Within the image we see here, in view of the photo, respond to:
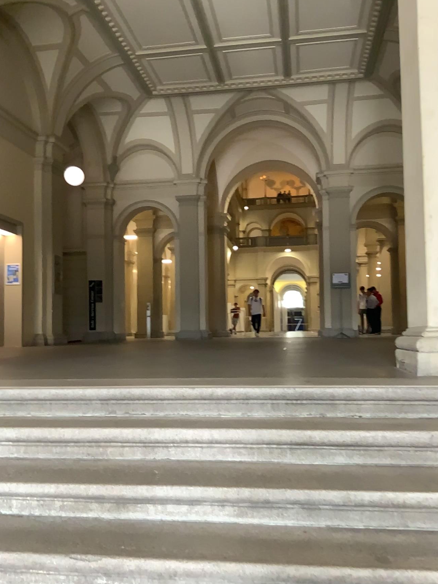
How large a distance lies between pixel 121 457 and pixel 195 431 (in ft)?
1.19

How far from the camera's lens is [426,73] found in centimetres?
327

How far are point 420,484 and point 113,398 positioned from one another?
1476mm

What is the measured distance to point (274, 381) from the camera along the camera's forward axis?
289 cm

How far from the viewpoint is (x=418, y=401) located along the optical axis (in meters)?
2.44

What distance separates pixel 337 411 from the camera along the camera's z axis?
98.8 inches

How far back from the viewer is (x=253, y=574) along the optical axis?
1725mm

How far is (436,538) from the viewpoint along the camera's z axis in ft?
6.09

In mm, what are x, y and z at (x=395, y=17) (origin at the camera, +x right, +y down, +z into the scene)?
(1251, -1939, 3868)

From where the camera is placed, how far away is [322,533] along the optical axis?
1892mm

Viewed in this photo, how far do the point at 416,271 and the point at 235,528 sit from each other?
6.37ft

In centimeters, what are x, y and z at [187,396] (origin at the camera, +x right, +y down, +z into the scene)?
(-16, 52, 273)

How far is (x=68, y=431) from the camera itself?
2.51 meters

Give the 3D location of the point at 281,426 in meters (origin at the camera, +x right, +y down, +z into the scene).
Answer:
(0.29, 0.63, 2.53)

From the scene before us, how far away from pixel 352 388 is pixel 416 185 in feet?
4.56

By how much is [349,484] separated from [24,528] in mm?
1219

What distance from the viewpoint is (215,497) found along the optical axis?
2056mm

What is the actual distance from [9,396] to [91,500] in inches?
34.4
